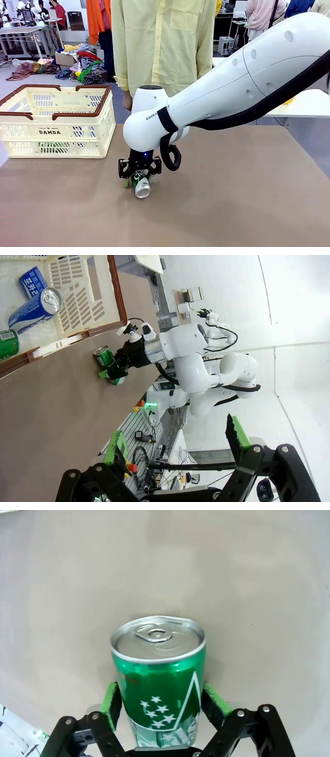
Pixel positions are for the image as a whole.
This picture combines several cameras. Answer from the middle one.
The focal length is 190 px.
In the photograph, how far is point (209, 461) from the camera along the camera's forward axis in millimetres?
1266

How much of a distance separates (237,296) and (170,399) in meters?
3.784

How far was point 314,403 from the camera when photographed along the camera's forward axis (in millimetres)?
3548

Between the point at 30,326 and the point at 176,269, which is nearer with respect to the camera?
the point at 30,326

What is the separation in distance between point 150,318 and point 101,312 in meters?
0.720

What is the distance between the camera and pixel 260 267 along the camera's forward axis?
330.3 centimetres

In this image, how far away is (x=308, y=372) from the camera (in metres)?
4.082

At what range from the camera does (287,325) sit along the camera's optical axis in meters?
3.760

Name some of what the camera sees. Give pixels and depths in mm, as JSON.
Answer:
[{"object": "Shopping basket", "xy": [115, 301], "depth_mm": 348}, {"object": "blue can", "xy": [35, 306], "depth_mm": 242}]

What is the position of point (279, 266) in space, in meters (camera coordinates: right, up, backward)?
(2.619, 2.649, -3.146)

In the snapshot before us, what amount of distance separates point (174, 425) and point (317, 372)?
166.49 inches

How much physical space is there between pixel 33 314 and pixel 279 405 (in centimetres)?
494.7

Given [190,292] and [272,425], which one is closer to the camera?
[190,292]

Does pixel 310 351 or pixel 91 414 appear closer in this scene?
pixel 91 414

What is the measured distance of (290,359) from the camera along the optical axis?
13.474 feet

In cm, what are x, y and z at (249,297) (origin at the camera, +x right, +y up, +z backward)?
(193.1, 195.0, -374.3)

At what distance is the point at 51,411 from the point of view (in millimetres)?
382

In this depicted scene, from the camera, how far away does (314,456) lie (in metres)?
2.376
